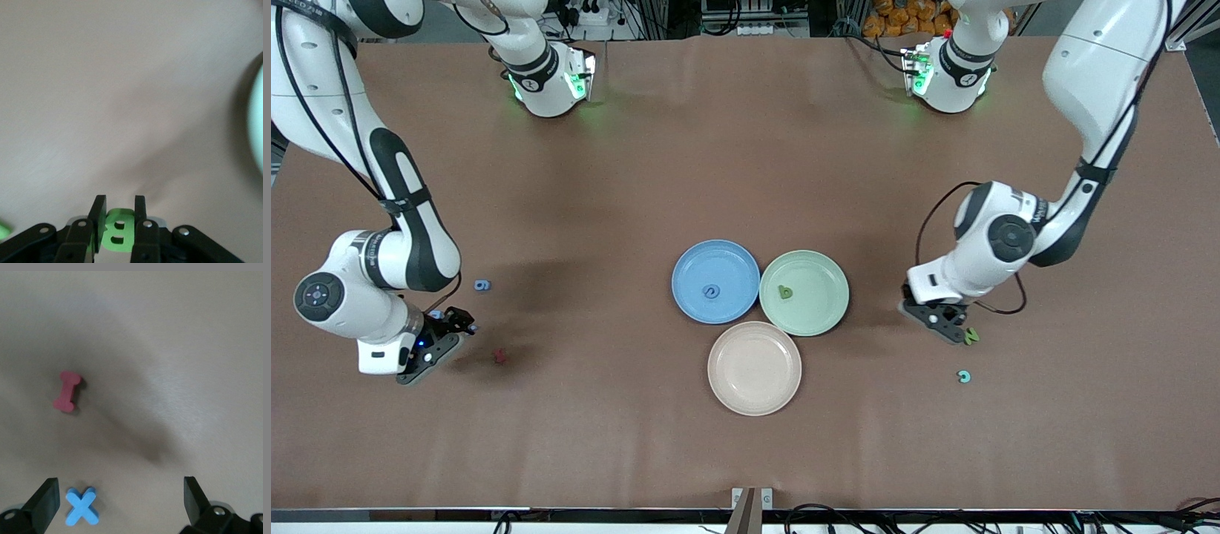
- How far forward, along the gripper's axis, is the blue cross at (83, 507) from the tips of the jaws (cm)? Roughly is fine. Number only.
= 2
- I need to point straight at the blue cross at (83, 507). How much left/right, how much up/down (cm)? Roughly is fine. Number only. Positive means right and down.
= [-4, +3]
